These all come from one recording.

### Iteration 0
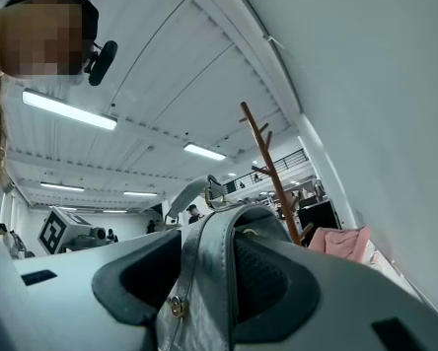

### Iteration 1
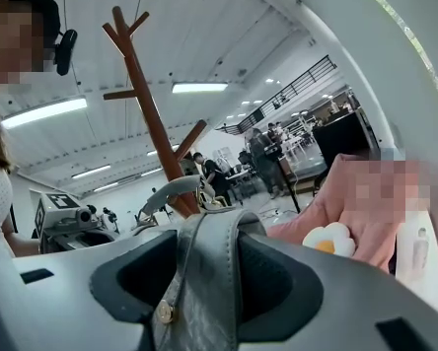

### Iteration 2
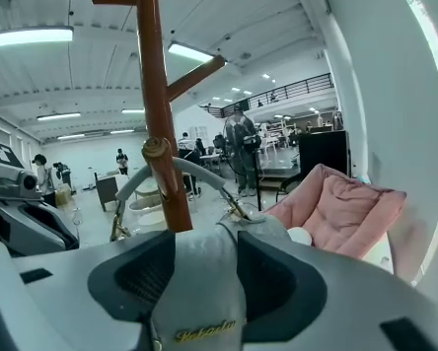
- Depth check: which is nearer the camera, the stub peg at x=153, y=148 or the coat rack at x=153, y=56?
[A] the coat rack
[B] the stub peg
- B
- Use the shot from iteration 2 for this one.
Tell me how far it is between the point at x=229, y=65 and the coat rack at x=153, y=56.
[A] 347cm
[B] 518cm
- A
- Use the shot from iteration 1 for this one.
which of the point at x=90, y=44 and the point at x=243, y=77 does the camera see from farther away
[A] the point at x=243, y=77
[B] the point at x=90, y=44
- A
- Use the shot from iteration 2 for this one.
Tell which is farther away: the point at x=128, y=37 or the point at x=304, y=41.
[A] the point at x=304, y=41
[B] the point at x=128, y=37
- A
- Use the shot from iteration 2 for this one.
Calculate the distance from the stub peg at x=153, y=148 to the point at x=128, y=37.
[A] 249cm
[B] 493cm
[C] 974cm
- A
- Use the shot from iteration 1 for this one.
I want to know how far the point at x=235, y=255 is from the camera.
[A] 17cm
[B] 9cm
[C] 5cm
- B
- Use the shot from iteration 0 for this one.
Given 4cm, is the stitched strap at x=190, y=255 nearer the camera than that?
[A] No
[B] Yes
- A
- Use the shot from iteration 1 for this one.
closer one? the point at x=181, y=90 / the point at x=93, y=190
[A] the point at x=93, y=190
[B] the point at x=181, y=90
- B
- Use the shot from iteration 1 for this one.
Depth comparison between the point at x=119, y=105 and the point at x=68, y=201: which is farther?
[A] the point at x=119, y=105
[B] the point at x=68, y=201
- A
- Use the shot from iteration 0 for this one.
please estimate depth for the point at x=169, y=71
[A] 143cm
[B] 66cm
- A
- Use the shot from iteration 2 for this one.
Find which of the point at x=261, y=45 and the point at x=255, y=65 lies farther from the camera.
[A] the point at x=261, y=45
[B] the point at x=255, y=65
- B
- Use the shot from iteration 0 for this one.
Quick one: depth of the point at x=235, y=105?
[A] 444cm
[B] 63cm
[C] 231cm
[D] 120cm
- C
